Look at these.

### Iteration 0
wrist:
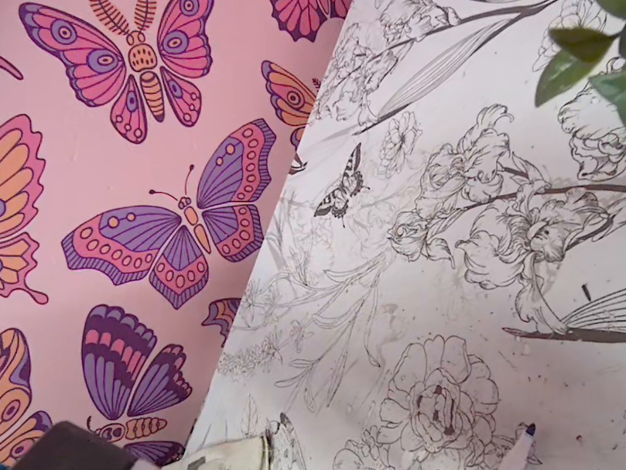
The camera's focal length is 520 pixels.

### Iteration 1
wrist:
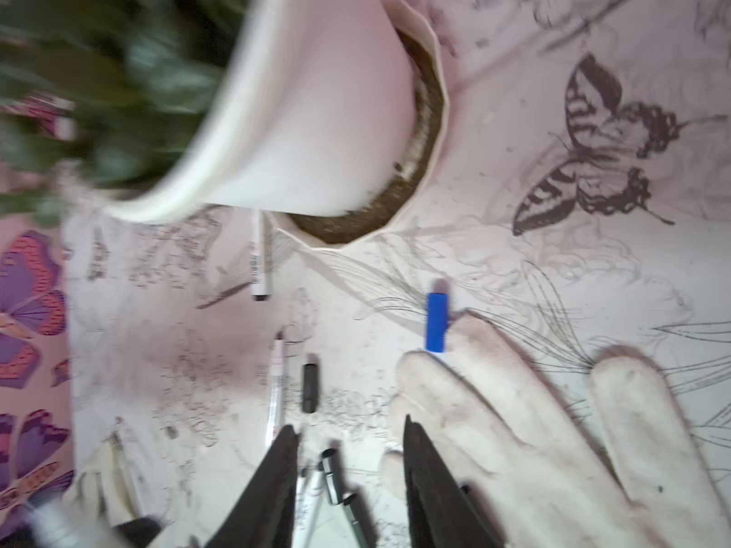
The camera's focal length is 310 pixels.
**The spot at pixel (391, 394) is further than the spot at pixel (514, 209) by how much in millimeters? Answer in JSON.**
{"value_mm": 42}

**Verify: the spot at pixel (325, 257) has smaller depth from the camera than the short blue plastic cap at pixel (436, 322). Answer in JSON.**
{"value": false}

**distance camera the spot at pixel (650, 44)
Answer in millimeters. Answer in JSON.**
{"value_mm": 153}

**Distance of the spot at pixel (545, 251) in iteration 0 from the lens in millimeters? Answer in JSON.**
{"value_mm": 332}

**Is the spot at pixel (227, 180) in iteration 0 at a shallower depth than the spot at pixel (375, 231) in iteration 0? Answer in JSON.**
{"value": false}

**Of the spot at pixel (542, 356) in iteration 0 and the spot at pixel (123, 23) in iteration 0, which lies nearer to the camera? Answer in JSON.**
{"value": "spot at pixel (542, 356) in iteration 0"}

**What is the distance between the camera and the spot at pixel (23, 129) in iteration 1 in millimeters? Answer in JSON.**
{"value_mm": 111}

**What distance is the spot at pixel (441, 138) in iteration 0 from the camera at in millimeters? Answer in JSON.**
{"value_mm": 455}

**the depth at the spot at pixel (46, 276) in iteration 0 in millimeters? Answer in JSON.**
{"value_mm": 639}

